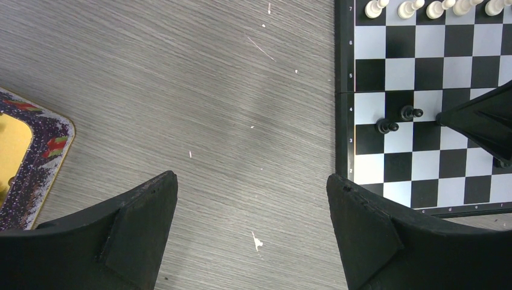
Measured from the fingertips, the black pawn seen at (384, 126) is 18 centimeters away.
Relative to my fingers, the board seen at (418, 61) is on my right.
The gripper's remaining advance to be level with the board seen at (418, 61) is 15 centimeters.
